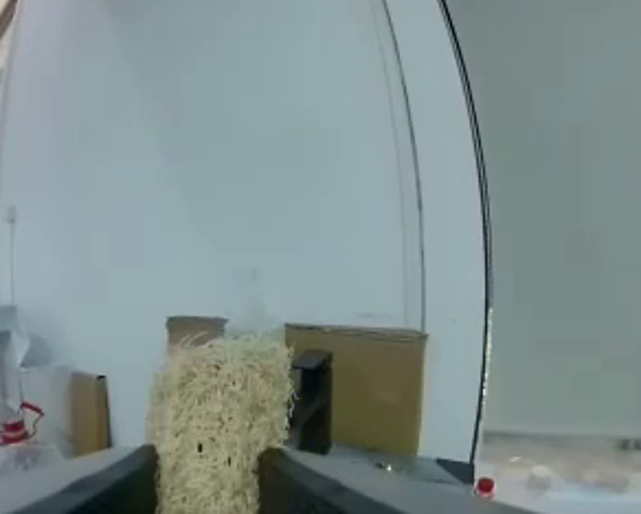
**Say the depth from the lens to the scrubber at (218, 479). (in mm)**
86

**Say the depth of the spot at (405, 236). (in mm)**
598

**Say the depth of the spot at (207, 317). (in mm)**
732

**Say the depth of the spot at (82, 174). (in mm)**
993

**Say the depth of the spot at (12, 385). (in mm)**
794

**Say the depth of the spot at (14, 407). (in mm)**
784

